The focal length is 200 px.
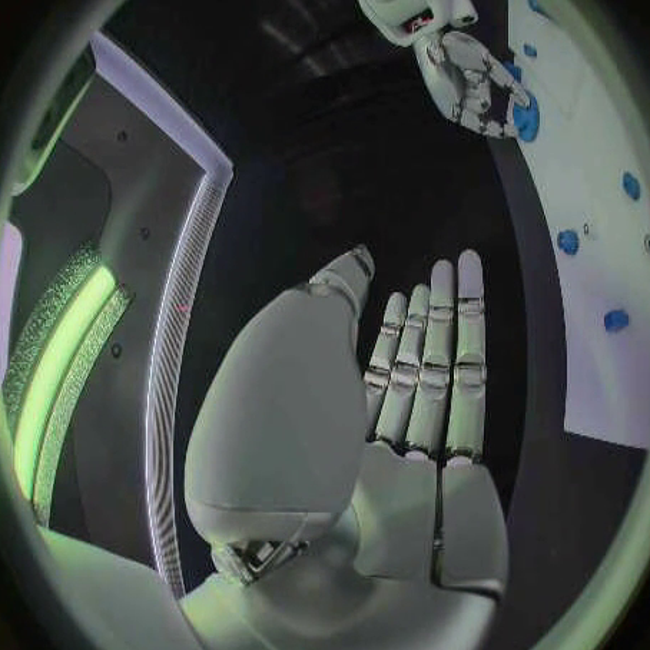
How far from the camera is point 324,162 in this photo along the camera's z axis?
37.68 inches

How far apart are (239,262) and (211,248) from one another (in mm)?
456

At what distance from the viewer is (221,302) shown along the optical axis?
102.9 cm

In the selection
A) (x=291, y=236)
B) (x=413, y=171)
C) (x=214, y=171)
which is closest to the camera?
(x=413, y=171)

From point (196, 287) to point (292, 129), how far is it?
1212 millimetres

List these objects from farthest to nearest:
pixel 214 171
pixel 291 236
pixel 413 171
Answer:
pixel 214 171 > pixel 291 236 > pixel 413 171

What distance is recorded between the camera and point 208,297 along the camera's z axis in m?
1.112

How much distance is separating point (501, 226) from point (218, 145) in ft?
6.564

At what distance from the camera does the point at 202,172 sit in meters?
1.211

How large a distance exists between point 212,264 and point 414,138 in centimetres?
136.6

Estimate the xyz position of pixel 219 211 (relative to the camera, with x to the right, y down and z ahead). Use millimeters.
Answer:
(-871, -747, 1366)

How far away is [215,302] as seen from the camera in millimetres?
1060

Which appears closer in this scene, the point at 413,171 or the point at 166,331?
the point at 413,171

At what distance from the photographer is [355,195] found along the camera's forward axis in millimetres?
800

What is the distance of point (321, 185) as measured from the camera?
91.2 cm

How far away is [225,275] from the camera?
1.080 m

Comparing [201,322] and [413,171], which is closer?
[413,171]

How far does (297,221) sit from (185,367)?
3.304 ft

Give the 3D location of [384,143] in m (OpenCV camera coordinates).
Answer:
(0.299, -0.753, 0.810)

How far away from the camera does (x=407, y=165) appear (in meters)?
0.720

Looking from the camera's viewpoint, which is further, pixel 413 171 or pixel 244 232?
pixel 244 232

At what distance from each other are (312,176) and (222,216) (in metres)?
0.822

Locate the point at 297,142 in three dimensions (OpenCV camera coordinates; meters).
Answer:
(-0.210, -1.042, 1.150)
